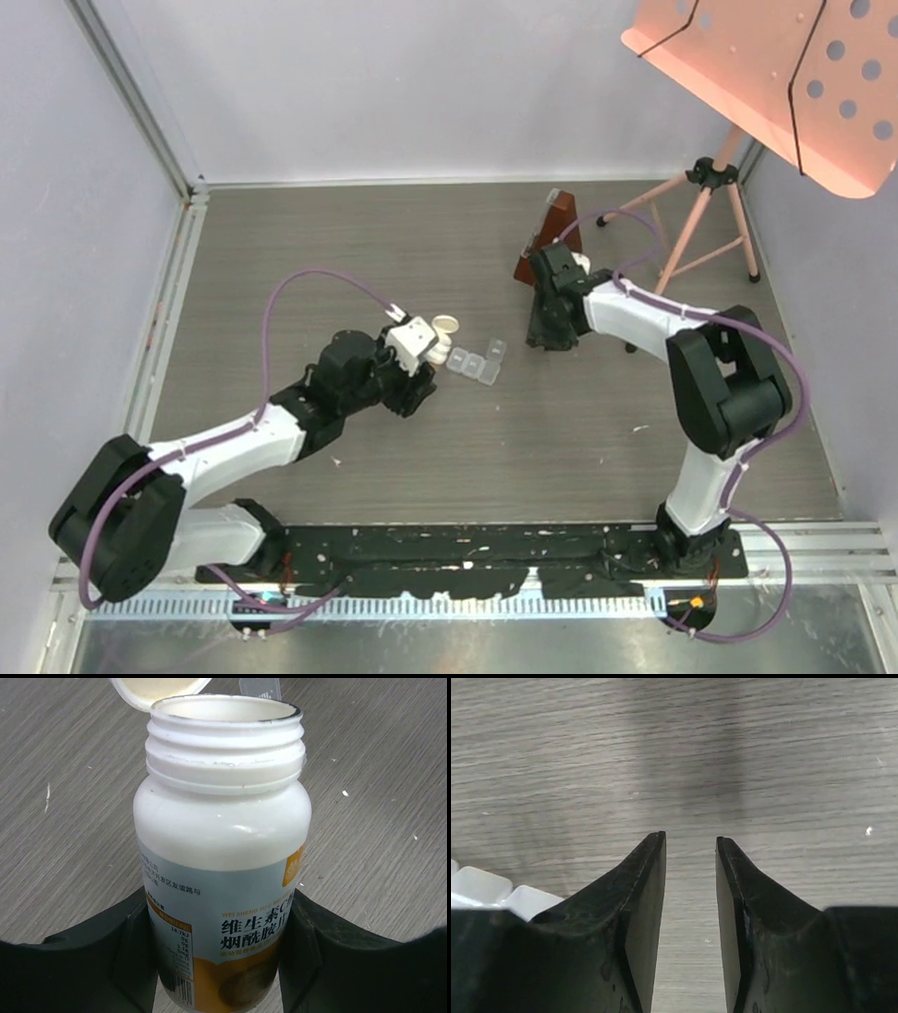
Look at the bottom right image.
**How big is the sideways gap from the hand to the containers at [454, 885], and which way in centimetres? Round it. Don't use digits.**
left eleven centimetres

